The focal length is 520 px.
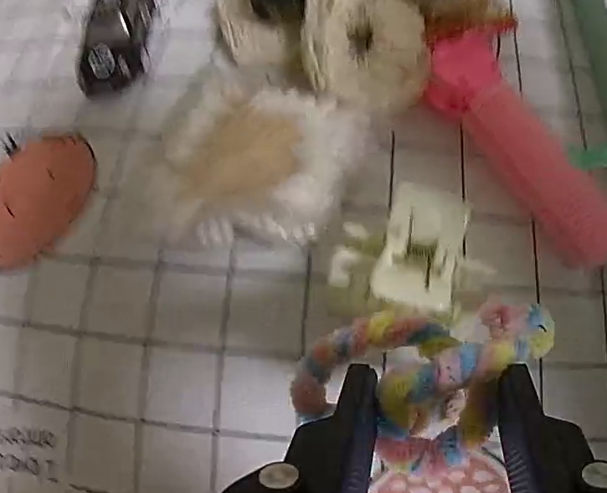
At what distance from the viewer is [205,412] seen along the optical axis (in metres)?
0.184

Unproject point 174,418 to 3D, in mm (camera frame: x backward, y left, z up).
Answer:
(-184, 51, -63)

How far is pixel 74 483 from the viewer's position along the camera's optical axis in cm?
17.7

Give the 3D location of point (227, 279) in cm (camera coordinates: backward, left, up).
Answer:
(-20.1, 3.0, -1.3)

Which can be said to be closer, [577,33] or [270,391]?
[270,391]

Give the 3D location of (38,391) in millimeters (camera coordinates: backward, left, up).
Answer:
(-190, 114, -58)

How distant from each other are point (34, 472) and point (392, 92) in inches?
8.99

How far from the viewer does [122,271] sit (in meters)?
0.204

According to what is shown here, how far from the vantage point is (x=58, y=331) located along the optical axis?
198 mm

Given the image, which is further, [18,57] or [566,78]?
[18,57]

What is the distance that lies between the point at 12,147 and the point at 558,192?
0.262 metres

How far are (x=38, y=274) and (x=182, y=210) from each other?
7.3 centimetres

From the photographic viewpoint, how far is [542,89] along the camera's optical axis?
0.739ft

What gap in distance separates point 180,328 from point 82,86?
137mm

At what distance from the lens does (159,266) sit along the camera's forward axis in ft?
0.670

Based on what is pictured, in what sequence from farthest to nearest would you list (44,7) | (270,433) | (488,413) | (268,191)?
(44,7) > (268,191) > (270,433) > (488,413)

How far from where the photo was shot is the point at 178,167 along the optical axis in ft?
0.718

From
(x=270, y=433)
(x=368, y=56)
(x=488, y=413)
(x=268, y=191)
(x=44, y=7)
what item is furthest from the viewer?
(x=44, y=7)

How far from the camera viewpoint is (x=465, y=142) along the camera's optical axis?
8.50 inches

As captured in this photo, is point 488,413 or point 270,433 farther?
point 270,433

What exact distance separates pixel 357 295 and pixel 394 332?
0.222ft

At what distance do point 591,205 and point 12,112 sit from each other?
0.289 metres

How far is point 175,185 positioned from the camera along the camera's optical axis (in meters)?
0.216
